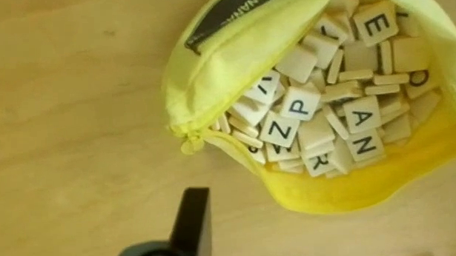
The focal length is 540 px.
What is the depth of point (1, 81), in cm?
31.3
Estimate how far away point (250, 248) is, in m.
0.372
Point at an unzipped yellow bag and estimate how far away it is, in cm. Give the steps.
Position in the image: (218, 67)
Endpoints: (185, 153), (447, 14)
Size in pixels = sqrt((447 - 185)^2 + (153 - 14)^2) = 297 px
True size: about 14.8 cm
Distance from the camera = focal length * true size / size in pixels = 540 * 14.8 / 297 = 26.9 cm
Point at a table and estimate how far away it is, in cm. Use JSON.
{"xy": [3, 89], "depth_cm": 31.6}
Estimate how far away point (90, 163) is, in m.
0.338
